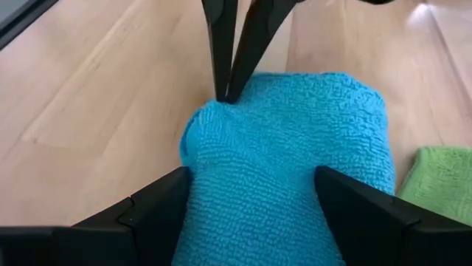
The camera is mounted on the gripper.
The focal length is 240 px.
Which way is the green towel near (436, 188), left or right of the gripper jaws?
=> Right
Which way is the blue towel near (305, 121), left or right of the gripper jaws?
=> Right
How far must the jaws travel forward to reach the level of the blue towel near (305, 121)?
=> Approximately 0.018 m
